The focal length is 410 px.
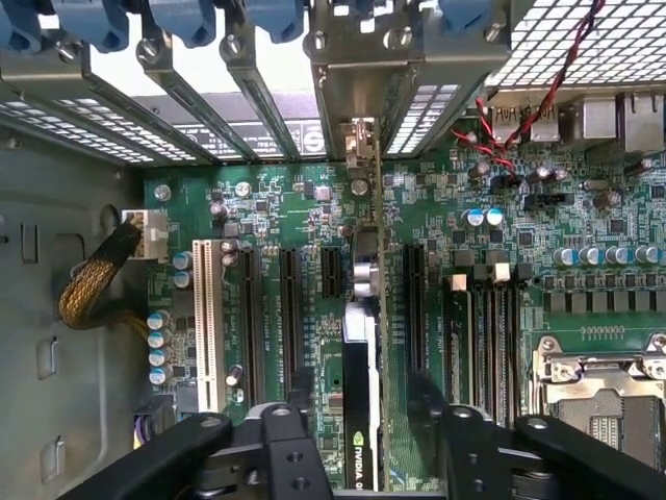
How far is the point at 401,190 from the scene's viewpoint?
0.203 meters

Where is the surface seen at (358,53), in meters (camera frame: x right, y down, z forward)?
(0.006, -0.048, 0.099)

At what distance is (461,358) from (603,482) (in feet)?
0.408

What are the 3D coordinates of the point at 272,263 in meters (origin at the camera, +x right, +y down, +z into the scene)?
(-0.031, 0.004, 0.206)

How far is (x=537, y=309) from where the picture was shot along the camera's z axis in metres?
0.204

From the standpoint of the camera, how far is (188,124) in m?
0.143

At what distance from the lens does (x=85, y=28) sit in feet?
0.289

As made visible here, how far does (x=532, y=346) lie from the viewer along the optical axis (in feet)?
0.672

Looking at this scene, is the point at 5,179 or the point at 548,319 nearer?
the point at 5,179

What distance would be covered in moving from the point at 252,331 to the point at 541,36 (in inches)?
6.59

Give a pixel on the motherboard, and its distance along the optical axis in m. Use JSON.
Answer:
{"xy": [281, 207], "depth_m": 0.205}

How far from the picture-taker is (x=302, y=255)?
0.205 meters

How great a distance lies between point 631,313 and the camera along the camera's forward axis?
0.203 metres

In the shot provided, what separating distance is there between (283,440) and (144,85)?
3.90 inches

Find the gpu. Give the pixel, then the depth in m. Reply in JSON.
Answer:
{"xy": [367, 354], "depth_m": 0.142}

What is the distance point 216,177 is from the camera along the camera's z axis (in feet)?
0.671

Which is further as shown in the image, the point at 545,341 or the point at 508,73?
the point at 545,341

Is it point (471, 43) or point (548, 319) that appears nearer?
point (471, 43)

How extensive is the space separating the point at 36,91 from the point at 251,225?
0.109 m
